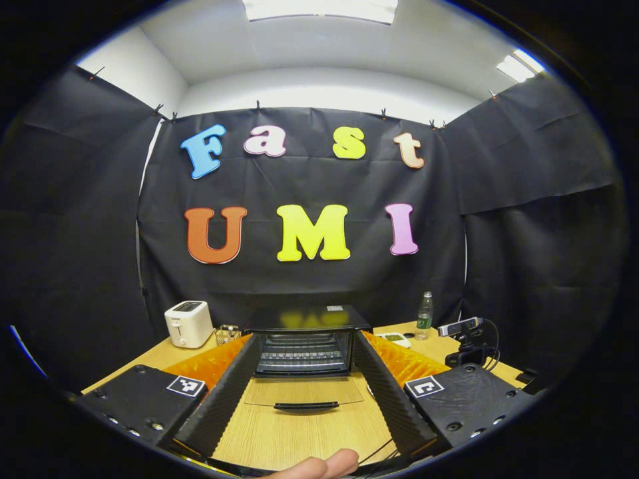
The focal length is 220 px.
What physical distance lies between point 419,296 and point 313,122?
46.50 inches

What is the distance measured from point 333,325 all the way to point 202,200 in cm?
83.8

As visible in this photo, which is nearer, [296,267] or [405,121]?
[296,267]

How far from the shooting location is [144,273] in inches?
29.54

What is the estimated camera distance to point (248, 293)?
0.862 m

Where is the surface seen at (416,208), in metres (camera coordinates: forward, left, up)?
(1.006, -0.499, 0.183)

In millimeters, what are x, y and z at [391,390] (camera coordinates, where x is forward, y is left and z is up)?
(67, -33, -75)

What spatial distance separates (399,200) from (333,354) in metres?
0.848

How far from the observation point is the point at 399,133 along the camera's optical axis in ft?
3.483

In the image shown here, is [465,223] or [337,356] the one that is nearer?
[337,356]

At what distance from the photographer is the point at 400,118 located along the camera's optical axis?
3.623 feet

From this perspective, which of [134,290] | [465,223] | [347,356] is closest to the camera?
[347,356]

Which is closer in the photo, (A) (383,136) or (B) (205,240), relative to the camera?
(B) (205,240)

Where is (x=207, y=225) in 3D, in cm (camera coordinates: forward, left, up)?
(86.4, 50.5, 7.3)

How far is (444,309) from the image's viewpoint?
3.130ft

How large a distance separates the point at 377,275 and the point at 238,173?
852 millimetres

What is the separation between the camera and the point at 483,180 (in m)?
0.907

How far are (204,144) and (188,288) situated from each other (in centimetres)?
82.8

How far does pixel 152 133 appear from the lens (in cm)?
74.4

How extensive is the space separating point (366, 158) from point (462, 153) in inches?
25.16

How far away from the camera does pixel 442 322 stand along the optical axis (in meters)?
0.951

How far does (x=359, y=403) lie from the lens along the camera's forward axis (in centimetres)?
33.2

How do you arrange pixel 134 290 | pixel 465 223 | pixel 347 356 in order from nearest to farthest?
pixel 347 356 < pixel 134 290 < pixel 465 223
